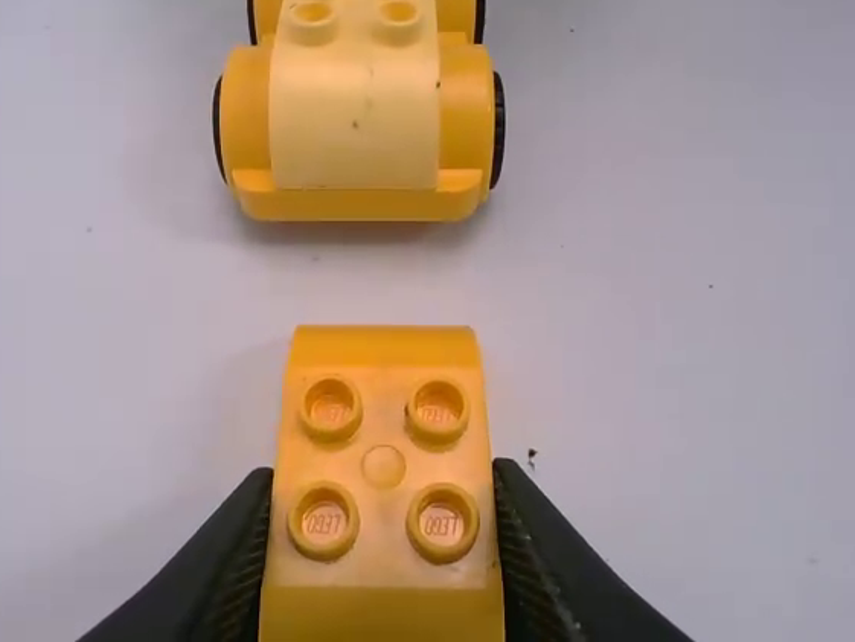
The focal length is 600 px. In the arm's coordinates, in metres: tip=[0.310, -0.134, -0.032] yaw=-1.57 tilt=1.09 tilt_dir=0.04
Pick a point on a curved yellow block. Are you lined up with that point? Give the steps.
Curved yellow block: pixel (383, 467)
Going straight down, the gripper lands at: (383, 497)
Error right in the picture ≈ 0.000 m
Error up in the picture ≈ 0.000 m
Picture right, in the arm's axes = (cos(yaw), sin(yaw)) = (cos(-1.57), sin(-1.57)) = (0.001, -1.000)
Picture up, in the arm's axes = (-sin(yaw), cos(yaw)) = (1.000, 0.001)
Move = error right * picture right + error up * picture up = 0.000 * (0.001, -1.000) + 0.000 * (1.000, 0.001) = (0.000, 0.000) m
Target = tip + move = (0.310, -0.134) + (0.000, 0.000) = (0.310, -0.134) m
Distance to move = sqrt(0.000^2 + 0.000^2) = 0.000 m
Lined up (within 0.02 m)? 0.000 < 0.02, so yes
